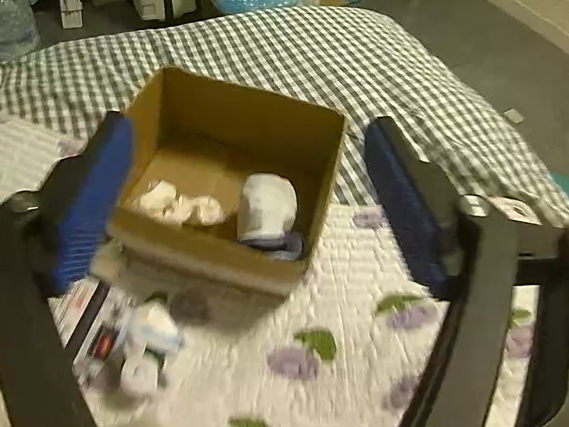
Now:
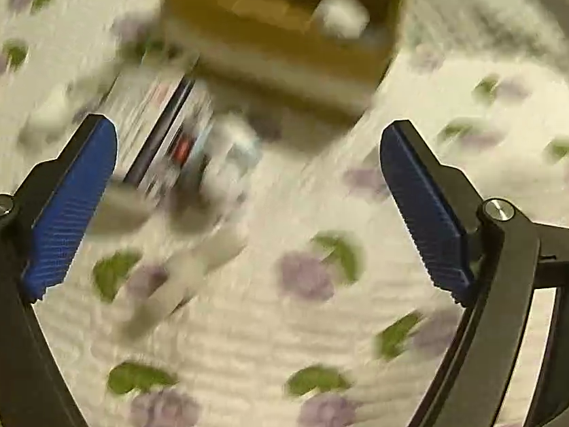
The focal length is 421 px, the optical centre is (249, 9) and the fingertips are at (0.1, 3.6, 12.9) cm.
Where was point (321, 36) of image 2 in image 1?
[242, 239]
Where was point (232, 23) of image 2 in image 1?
[154, 228]
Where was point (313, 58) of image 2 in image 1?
[229, 262]
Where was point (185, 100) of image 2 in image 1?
[104, 300]
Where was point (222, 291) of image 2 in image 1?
out of view
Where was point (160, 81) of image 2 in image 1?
[79, 287]
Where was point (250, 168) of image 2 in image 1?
[170, 360]
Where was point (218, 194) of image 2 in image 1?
[132, 394]
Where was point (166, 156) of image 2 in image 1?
[87, 355]
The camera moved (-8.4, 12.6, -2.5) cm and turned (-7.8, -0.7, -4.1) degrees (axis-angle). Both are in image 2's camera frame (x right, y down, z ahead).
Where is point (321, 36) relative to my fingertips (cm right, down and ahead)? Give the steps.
Match in image 1: (242, 239)
Lens distortion: too large to triangulate
Depth ≈ 34.8 cm
Right of the camera ≈ 6.1 cm
Down from the camera ≈ 2.2 cm
From the fingertips = (right, down, depth) − fingertips = (6.1, 2.2, 34.8) − (0.1, 3.6, 12.9) = (6.0, -1.4, 21.9) cm
Is that point where the fingertips would close? no
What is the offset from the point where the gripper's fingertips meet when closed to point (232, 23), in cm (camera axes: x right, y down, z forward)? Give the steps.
Match in image 1: (154, 228)
Lens distortion: too large to triangulate
Depth ≈ 37.3 cm
Right of the camera = (x − centre x) × depth ÷ focal length = (232 − 249) × 37.3 ÷ 421 = -1.5 cm
Down from the camera = (y − centre y) × depth ÷ focal length = (23 − 9) × 37.3 ÷ 421 = 1.2 cm
From the fingertips = (right, down, depth) − fingertips = (-1.5, 1.2, 37.3) − (0.1, 3.6, 12.9) = (-1.6, -2.4, 24.4) cm
Is that point where the fingertips would close? no
